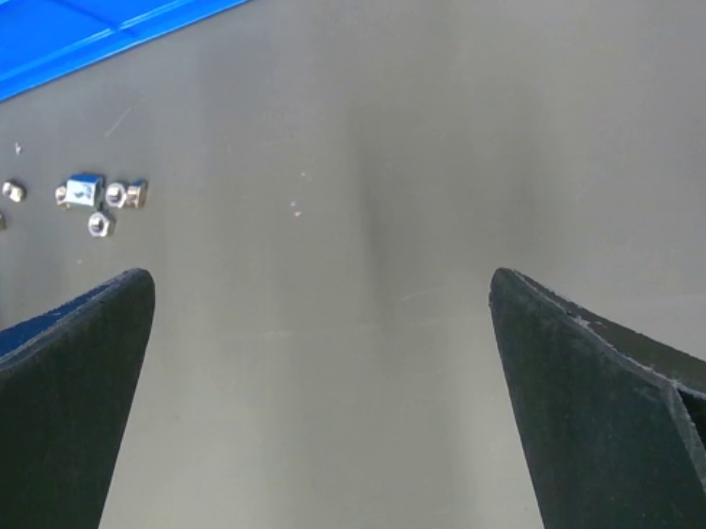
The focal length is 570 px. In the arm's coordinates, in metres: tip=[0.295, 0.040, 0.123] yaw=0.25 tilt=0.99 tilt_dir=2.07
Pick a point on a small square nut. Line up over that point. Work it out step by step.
Small square nut: at (13, 192)
Where the gripper would land: (410, 267)
Error right in the picture ≈ -0.230 m
Error up in the picture ≈ 0.040 m
Picture right, in the arm's axes = (cos(yaw), sin(yaw)) = (cos(0.25), sin(0.25)) = (0.969, 0.247)
Picture up, in the arm's axes = (-sin(yaw), cos(yaw)) = (-0.247, 0.969)
Move = error right * picture right + error up * picture up = -0.230 * (0.969, 0.247) + 0.040 * (-0.247, 0.969) = (-0.233, -0.018) m
Target = tip + move = (0.295, 0.040) + (-0.233, -0.018) = (0.062, 0.022) m
Distance to move = sqrt((-0.233)^2 + (-0.018)^2) = 0.234 m
Lined up to begin with (within 0.02 m)? 0.234 >= 0.02, so no
